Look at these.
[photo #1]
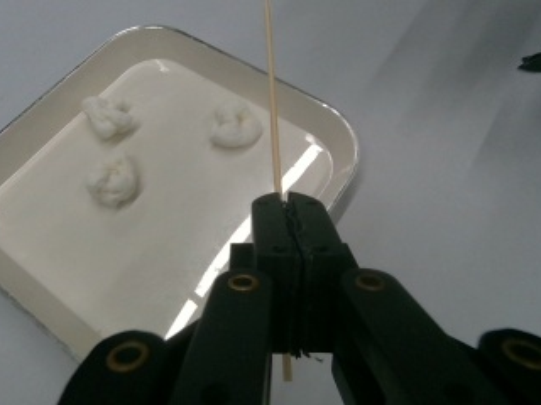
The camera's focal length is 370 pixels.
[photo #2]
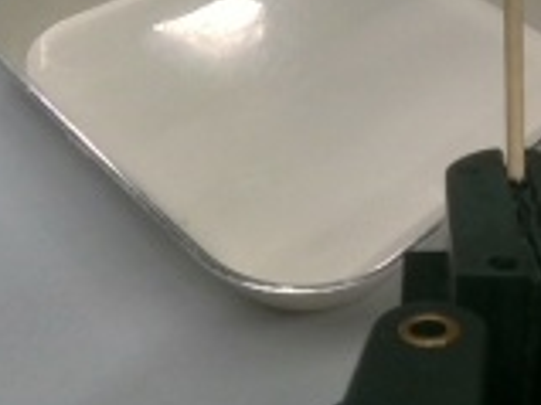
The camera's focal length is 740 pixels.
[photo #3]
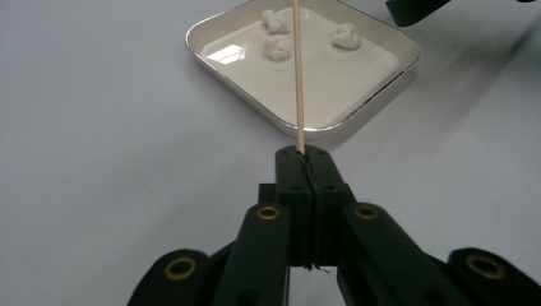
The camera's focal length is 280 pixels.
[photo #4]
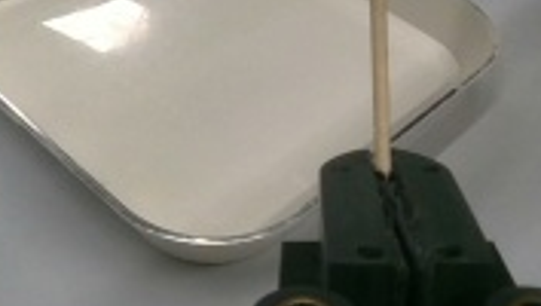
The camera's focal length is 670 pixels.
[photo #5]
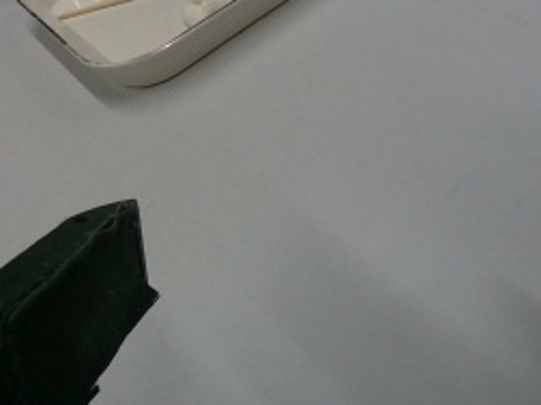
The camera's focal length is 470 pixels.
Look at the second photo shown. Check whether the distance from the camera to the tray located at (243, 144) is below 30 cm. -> yes
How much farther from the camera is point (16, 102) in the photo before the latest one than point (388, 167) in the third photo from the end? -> 2.8 cm
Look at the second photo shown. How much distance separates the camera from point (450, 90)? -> 21.9 cm
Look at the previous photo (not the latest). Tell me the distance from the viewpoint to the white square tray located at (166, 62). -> 22.4 cm
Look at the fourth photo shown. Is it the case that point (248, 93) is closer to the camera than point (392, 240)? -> no
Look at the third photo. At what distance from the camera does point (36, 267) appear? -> 13.5 cm
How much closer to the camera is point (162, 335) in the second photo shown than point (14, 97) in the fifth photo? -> 7.0 cm
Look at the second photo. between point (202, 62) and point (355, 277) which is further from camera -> point (202, 62)
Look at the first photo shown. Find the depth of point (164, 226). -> 16.8 cm
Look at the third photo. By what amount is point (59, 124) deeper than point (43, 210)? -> 3.6 cm
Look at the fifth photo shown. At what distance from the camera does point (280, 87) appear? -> 19.1 cm
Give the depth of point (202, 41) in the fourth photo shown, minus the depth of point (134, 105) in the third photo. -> 3.3 cm
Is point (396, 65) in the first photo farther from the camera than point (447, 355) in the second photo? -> yes
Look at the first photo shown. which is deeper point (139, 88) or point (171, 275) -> point (139, 88)
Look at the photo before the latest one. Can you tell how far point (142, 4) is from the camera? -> 24.4 cm
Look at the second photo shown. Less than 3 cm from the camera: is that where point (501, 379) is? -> no
